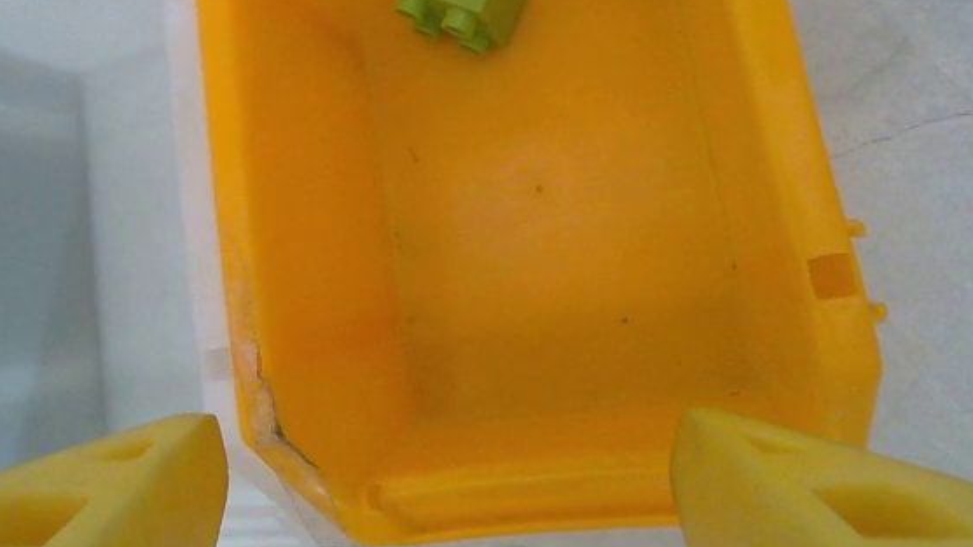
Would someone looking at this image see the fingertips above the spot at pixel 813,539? Yes.
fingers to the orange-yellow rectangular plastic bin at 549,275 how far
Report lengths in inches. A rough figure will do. My estimate: 5 inches.
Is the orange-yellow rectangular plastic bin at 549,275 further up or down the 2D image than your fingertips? The orange-yellow rectangular plastic bin at 549,275 is further up in the 2D image.
